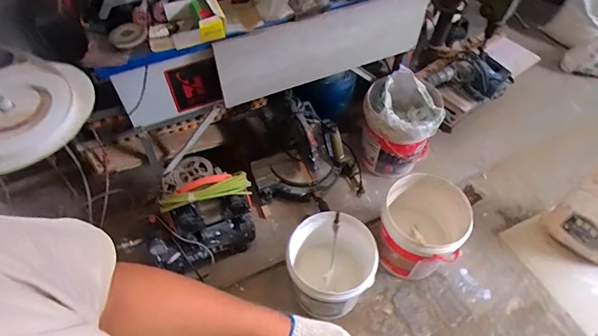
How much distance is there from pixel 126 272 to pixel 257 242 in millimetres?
1374

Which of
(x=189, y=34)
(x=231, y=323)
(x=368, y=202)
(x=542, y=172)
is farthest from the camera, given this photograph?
(x=542, y=172)

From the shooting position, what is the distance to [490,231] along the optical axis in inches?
71.43

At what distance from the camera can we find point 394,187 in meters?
1.57

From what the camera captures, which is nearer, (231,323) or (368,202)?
(231,323)

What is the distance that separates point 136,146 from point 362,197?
1058 millimetres

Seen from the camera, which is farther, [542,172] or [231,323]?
[542,172]

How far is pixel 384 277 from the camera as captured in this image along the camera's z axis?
65.57 inches

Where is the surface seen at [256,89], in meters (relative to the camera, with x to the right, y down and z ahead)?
(-0.151, -0.279, 1.365)

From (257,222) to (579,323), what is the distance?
4.663 feet

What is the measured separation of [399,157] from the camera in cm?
174.9

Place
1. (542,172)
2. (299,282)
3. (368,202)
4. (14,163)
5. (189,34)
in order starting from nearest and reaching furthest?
(14,163), (189,34), (299,282), (368,202), (542,172)

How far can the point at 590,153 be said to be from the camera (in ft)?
6.78

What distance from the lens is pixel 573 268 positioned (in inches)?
65.57

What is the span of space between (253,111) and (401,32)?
85.7cm

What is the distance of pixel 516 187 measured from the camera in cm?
212.5

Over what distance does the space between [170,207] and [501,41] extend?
1737mm

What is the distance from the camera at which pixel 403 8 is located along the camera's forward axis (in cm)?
139.7

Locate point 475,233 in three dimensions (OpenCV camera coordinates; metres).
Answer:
(0.822, 0.303, 1.784)

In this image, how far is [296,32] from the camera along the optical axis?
1279 millimetres

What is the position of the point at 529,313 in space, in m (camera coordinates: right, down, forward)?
(0.961, 0.607, 1.596)

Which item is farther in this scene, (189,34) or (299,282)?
(299,282)

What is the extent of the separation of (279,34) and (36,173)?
47.35 inches
